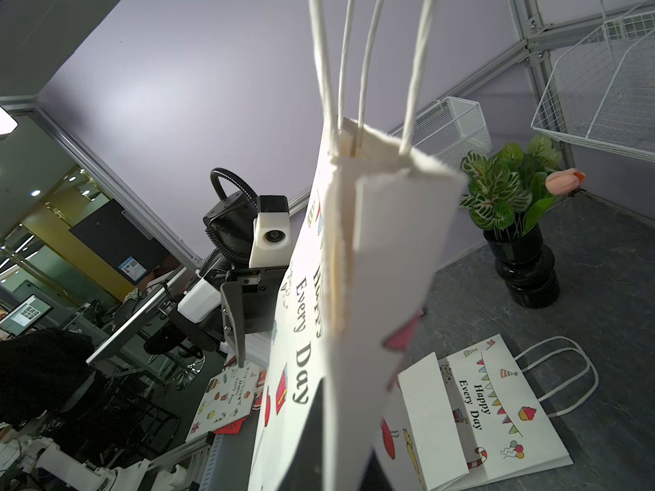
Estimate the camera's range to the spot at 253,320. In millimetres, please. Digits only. 290
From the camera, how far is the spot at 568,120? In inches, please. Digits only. 24.2
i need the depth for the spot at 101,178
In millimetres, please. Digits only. 723
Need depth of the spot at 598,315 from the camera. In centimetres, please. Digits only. 49.3
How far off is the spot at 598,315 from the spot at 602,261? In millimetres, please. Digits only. 126
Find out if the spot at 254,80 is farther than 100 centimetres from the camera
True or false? false
